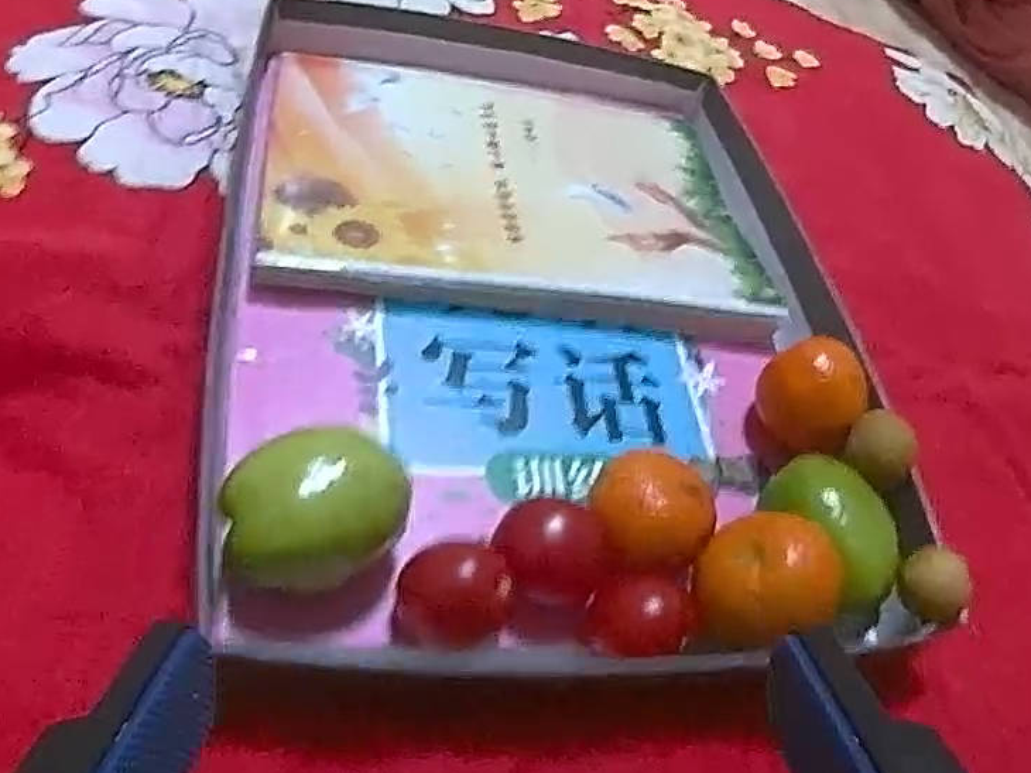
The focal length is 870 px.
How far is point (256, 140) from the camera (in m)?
0.319
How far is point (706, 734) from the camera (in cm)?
23.2
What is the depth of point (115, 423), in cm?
24.2
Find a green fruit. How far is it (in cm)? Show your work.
Position in the image: (308, 505)
Edge pixels: (219, 509), (408, 509)
Apparent span = 408 - 219 = 189 px
Real span: about 4.8 cm
Distance = focal length * real span / apparent span = 870 * 4.8 / 189 = 22.1 cm
